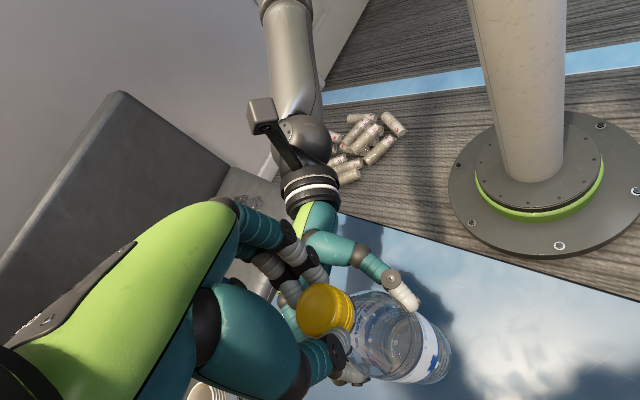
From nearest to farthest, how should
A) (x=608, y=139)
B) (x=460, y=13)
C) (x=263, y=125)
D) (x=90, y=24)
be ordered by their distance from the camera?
(x=263, y=125)
(x=608, y=139)
(x=90, y=24)
(x=460, y=13)

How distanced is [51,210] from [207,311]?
1.126 m

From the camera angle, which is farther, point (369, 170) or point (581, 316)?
point (369, 170)

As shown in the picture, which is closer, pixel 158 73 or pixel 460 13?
pixel 158 73

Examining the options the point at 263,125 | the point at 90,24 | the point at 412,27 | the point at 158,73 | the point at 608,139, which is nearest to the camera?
the point at 263,125

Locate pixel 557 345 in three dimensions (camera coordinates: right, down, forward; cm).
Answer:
(21.3, 13.0, 27.9)

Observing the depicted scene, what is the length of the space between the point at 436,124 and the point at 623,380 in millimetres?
1275

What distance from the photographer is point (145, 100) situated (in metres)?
1.322

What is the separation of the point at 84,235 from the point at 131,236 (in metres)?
0.136

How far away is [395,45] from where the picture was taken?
1813mm

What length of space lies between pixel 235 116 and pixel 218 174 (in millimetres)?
455

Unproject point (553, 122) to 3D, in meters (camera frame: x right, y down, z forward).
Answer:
(0.551, -0.183, 0.735)

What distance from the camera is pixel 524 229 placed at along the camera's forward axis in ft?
3.183

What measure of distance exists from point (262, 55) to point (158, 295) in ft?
5.925

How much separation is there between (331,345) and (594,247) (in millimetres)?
1047

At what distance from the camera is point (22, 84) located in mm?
1051

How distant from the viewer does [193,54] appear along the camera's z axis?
142.3 cm

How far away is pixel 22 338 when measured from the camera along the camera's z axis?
7.0cm

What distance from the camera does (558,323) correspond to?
0.935ft

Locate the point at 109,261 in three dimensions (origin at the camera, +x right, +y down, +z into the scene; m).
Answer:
(-0.064, 0.019, 0.095)

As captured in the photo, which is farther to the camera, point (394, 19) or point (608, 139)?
point (394, 19)

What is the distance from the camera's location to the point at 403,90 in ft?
5.271

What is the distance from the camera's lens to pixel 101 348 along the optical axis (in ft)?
0.214
